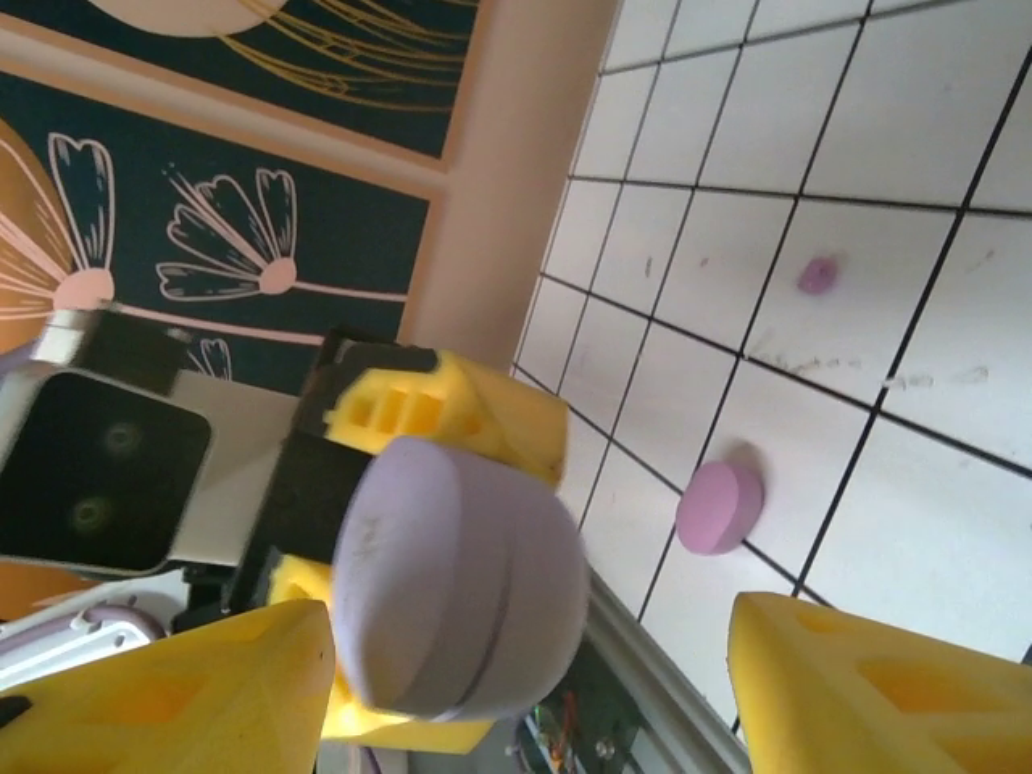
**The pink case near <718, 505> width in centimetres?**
Roughly 4.4 cm.

